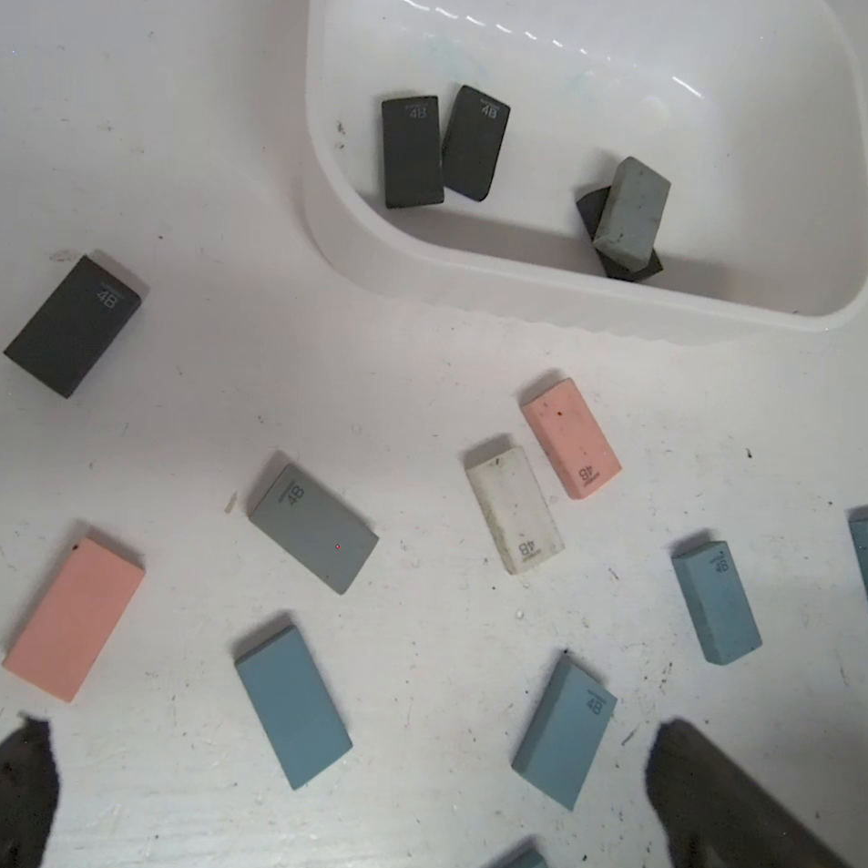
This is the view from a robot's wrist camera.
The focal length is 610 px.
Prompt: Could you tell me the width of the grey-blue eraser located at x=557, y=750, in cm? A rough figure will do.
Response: about 3 cm

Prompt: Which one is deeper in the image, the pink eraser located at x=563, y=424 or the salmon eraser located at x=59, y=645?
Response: the pink eraser

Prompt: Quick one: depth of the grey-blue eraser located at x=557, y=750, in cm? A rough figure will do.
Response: about 24 cm

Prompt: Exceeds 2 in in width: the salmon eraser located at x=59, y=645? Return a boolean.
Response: false

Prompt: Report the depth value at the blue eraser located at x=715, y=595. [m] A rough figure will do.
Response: about 0.27 m

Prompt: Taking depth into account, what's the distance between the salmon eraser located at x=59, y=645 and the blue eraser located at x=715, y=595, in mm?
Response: about 265 mm

